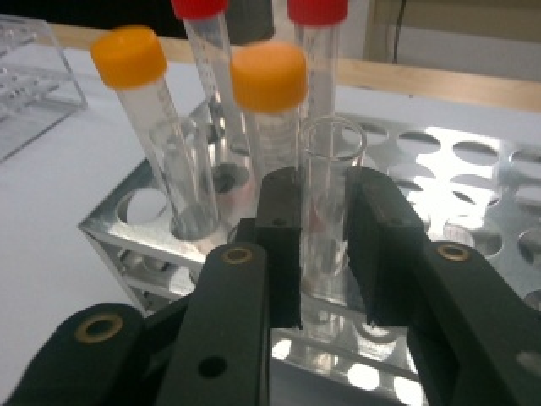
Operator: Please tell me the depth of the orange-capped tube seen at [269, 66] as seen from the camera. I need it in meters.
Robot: 0.095 m
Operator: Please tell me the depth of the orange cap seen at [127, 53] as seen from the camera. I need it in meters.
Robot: 0.109 m
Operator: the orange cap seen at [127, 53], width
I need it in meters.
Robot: 0.020 m
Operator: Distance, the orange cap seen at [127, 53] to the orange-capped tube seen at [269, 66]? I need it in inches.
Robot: 1.8 in
